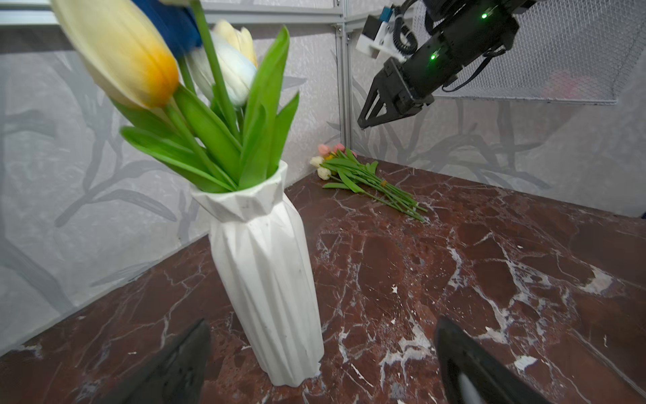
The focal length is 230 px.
Input: Would it be incorrect to say the white vase located at (256,233) sits farther from the lens than the tulip located at (115,38)? Answer in JSON.
Output: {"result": "no"}
Input: If you stood behind the lens, would the tulip located at (115,38) be on your right compared to the white vase located at (256,233)? Answer in JSON.
Output: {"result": "no"}
Input: Gust hitting the tulip located at (115,38) on its outward-facing side: would it move left or right in the photo? Answer in JSON.
Output: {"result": "right"}
Input: After a quarter turn clockwise of the image, which of the tulip located at (115,38) or the white vase located at (256,233) lies closer to the left edge? Answer in JSON.
Output: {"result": "the white vase"}
